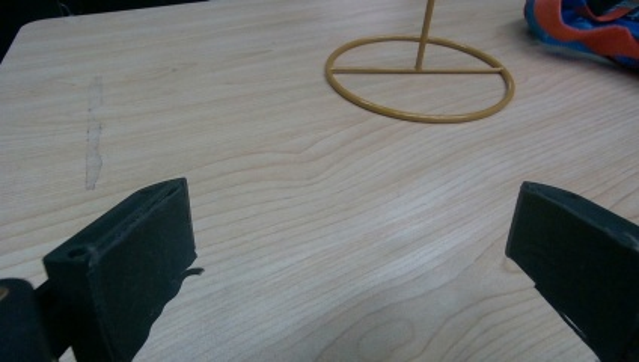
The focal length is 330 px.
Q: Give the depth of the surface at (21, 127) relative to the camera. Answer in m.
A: 0.225
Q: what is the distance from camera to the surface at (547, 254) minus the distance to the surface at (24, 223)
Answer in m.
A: -0.084
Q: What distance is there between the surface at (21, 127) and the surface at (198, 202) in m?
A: 0.159
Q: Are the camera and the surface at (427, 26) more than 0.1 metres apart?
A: Yes.
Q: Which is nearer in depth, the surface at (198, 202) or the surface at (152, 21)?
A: surface at (198, 202)
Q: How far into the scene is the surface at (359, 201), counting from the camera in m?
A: 0.175
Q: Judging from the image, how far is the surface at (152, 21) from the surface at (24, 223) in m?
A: 0.309
